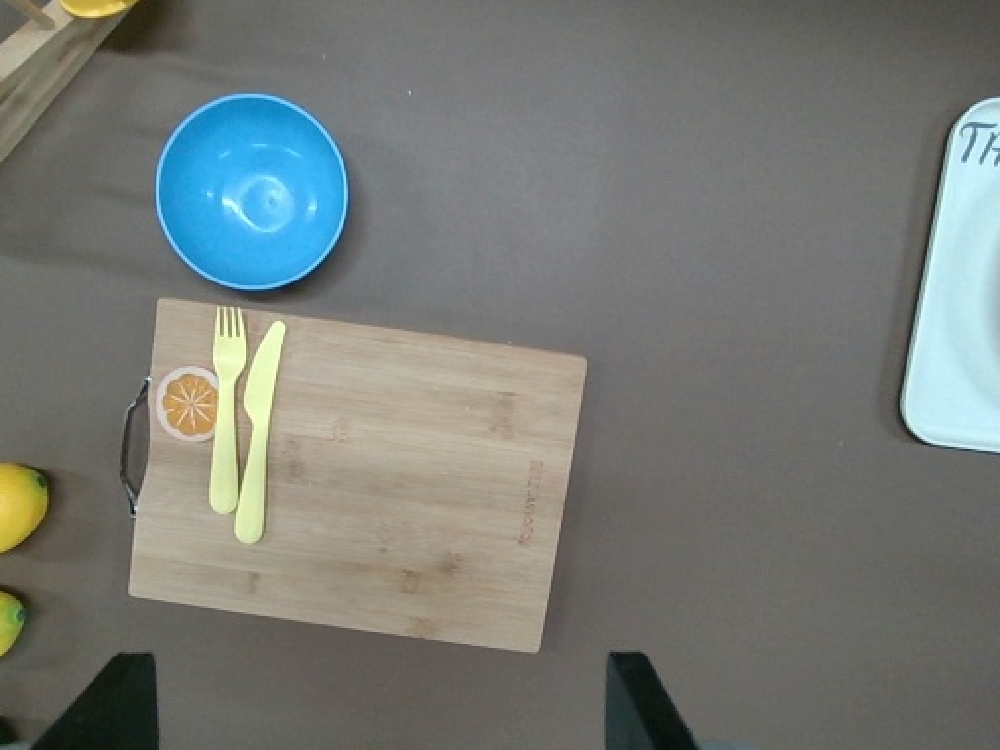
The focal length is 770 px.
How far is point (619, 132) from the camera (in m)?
0.581
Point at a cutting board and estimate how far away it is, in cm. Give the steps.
Location: (422, 449)
Edge pixels: (149, 447), (562, 506)
Apparent size = √((562 - 149)² + (506 - 447)²) = 417 px
Actual size ≈ 32.4 cm
Depth = focal length × actual size / apparent size = 770 × 32.4 / 417 = 59.8 cm
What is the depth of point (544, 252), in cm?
58.9
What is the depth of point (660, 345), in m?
0.596
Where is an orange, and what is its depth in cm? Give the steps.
Location: (186, 390)
Edge pixels: (183, 439), (188, 366)
Apparent size = √((188 - 183)² + (439 - 366)²) = 73 px
Actual size ≈ 5.6 cm
Depth = focal length × actual size / apparent size = 770 × 5.6 / 73 = 59.1 cm
